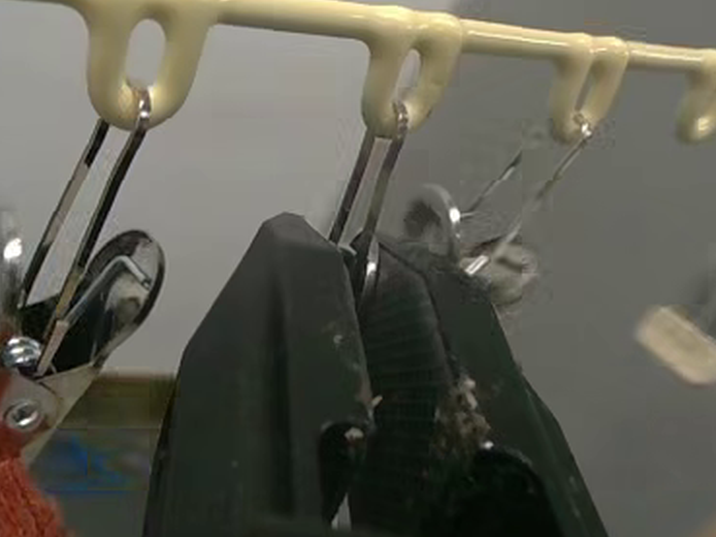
distance from camera to point [412, 495] - 0.070 meters
farther item, point [699, 70] vs point [284, 394] - point [699, 70]
point [555, 105] z-depth - 0.167 meters
